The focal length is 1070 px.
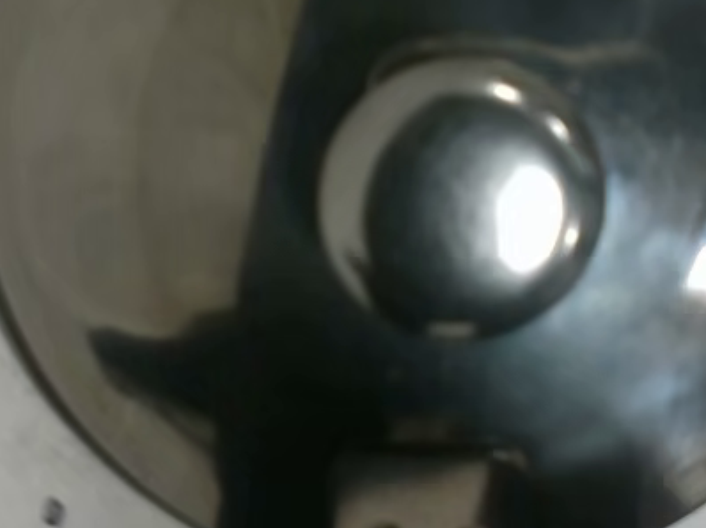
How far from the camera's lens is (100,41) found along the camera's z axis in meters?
0.16

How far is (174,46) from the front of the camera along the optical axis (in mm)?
161

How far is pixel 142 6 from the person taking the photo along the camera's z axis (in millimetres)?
162

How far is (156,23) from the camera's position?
162mm

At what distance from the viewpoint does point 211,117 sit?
0.16m

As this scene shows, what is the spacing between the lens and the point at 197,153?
0.16 metres

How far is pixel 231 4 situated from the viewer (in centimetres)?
16.1
